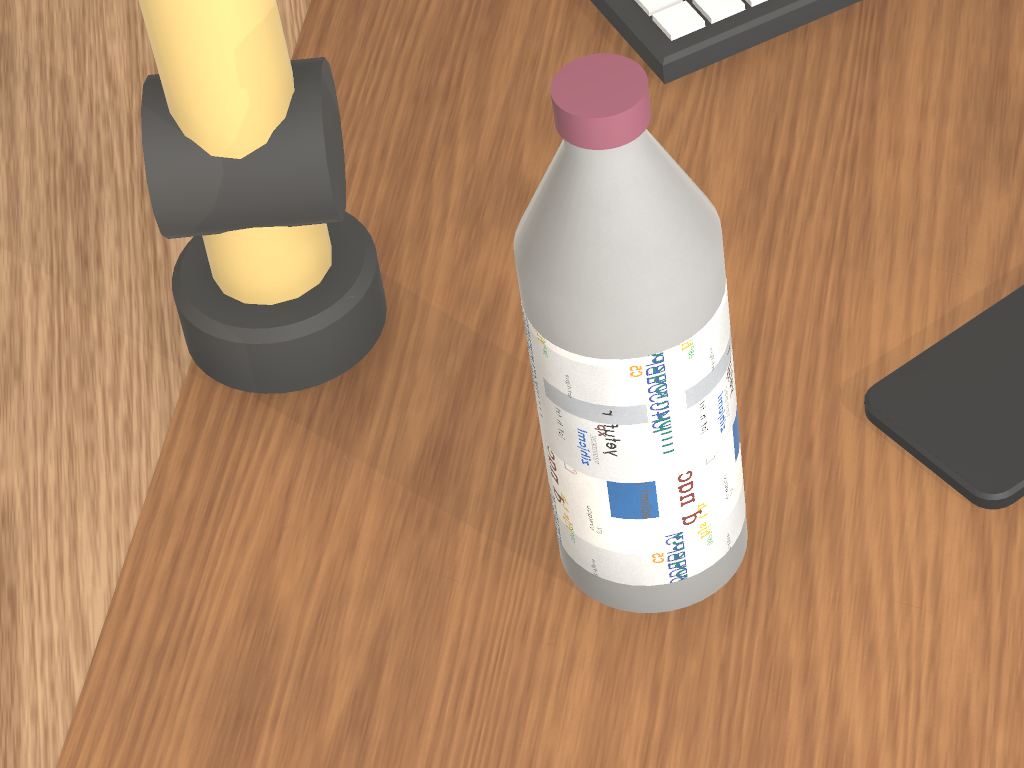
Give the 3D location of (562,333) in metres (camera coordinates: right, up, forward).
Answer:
(0.016, 0.016, 0.966)

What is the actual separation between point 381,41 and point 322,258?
0.595 feet

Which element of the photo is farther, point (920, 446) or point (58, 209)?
point (58, 209)

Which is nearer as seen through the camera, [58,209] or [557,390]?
[557,390]

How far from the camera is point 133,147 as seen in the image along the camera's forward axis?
4.134ft

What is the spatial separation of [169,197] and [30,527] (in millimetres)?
136

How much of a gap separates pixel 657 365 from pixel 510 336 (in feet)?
0.641

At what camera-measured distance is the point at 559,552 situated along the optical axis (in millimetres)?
1081

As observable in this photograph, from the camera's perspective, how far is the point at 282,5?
1314 mm

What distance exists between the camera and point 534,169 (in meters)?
1.222

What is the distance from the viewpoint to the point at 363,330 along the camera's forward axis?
1.146m

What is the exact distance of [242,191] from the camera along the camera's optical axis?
42.71 inches

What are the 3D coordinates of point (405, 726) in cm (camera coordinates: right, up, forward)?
(-3.6, -11.7, 103.5)

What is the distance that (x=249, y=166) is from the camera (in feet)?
3.544

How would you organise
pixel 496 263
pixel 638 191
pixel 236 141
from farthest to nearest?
pixel 496 263
pixel 236 141
pixel 638 191

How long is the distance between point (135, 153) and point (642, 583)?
33.5 cm

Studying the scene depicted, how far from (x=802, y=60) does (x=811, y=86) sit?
17 mm

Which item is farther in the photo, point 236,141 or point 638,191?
point 236,141

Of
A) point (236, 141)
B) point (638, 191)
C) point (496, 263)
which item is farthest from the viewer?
point (496, 263)

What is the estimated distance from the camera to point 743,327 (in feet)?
3.766

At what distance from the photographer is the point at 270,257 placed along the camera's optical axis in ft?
3.668

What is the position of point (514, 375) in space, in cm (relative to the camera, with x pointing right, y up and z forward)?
(0.1, 0.3, 114.4)

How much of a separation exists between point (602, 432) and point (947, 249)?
230mm
